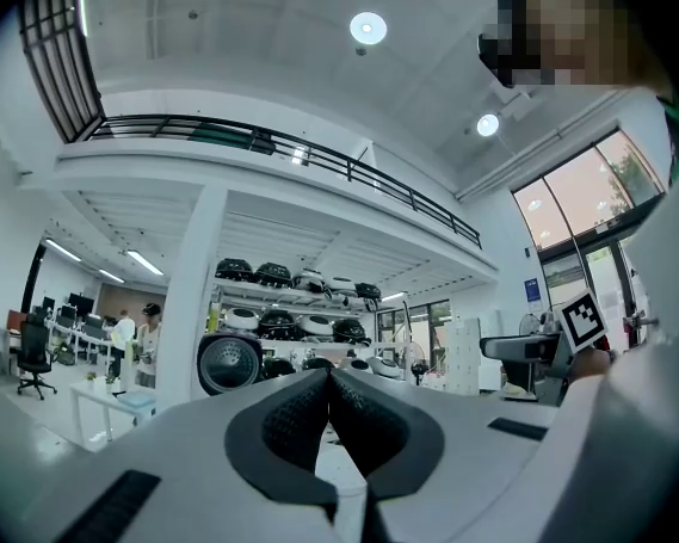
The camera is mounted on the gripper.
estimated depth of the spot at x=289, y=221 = 2.212 m
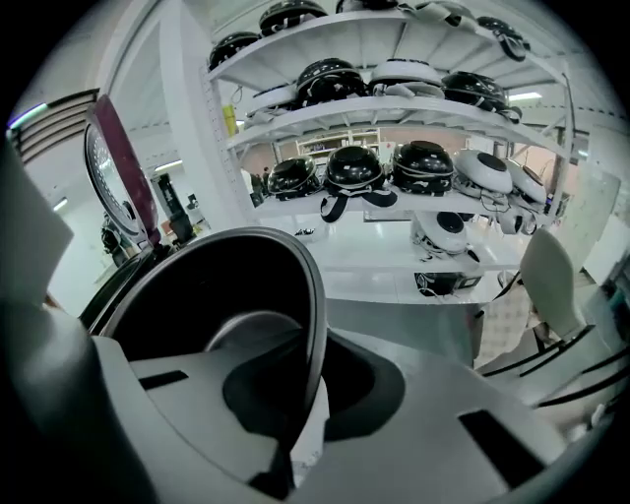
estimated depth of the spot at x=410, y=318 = 0.908 m
